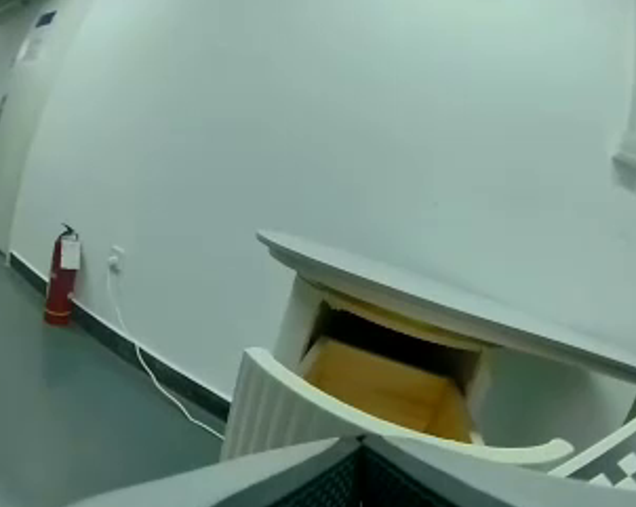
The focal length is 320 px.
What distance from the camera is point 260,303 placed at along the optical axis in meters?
1.084

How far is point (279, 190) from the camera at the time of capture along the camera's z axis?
107.7cm

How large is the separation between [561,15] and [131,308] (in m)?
2.018

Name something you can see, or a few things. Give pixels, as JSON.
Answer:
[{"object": "drawer", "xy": [327, 417]}, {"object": "fire extinguisher", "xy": [57, 274]}]

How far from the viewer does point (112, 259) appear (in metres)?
1.365

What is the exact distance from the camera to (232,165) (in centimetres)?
115.0

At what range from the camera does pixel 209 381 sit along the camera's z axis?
1.156m

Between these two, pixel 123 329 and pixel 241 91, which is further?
pixel 123 329

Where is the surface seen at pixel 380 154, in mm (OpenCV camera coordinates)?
(188, -312, 962)

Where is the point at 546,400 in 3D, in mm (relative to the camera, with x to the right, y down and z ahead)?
(664, 432, 725)

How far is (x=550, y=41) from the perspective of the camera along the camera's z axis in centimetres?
78.0

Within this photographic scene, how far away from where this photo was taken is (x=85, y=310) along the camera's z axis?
144.1 centimetres

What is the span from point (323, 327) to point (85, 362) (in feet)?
4.297

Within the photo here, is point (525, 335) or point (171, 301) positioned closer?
point (525, 335)

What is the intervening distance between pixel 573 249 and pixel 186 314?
1.356 m

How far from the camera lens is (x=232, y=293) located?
1.124 m

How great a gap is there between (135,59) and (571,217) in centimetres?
198.9

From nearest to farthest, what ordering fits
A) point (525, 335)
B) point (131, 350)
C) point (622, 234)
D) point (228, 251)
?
point (525, 335), point (622, 234), point (228, 251), point (131, 350)
